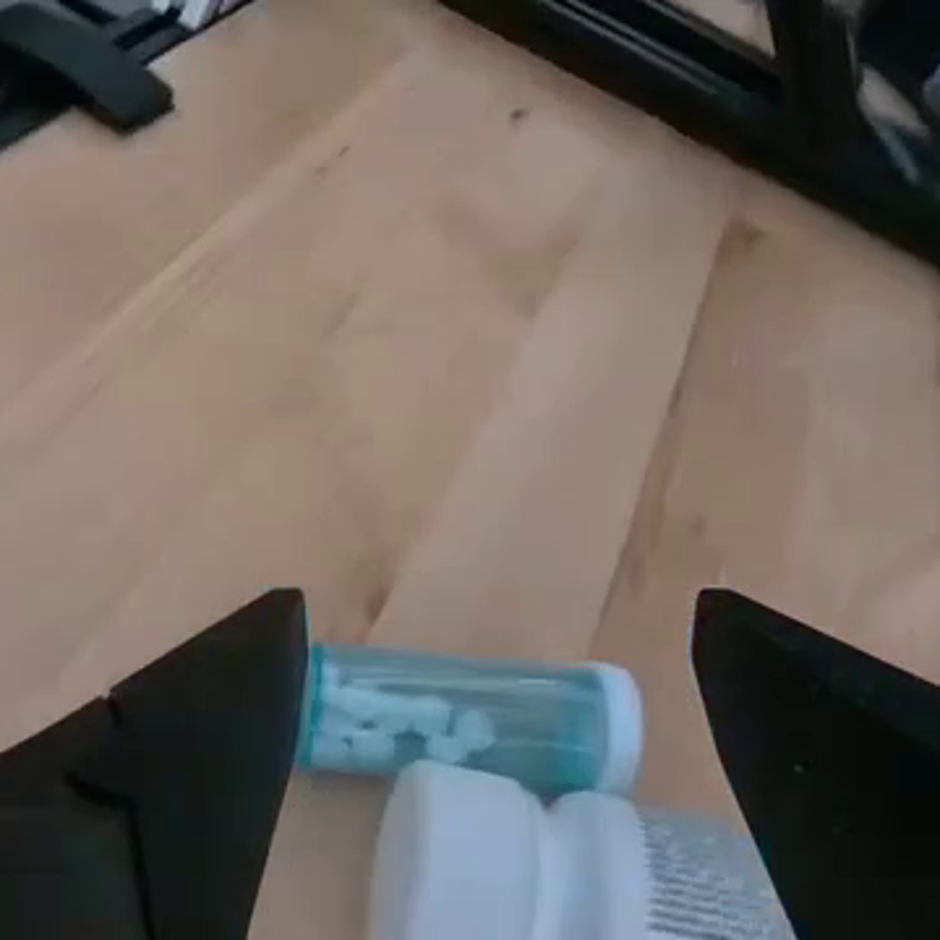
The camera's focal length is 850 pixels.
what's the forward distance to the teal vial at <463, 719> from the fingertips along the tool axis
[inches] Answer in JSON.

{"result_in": 1.5}

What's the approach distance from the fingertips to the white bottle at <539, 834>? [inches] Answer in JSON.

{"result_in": 0.5}

